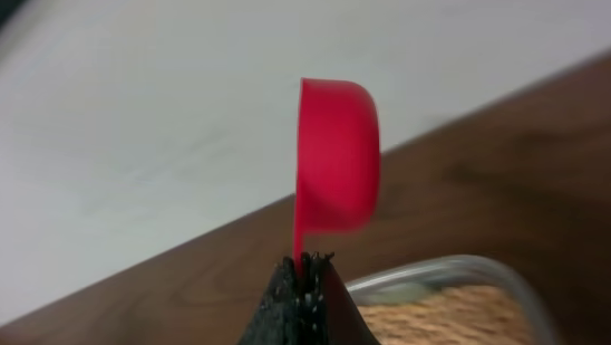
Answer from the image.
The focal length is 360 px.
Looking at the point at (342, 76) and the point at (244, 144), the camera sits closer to the point at (342, 76).
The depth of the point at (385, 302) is 28.1 cm.
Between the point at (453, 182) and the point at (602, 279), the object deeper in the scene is the point at (453, 182).
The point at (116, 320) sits 58.8 cm from the camera.
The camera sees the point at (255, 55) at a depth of 39.6 cm.
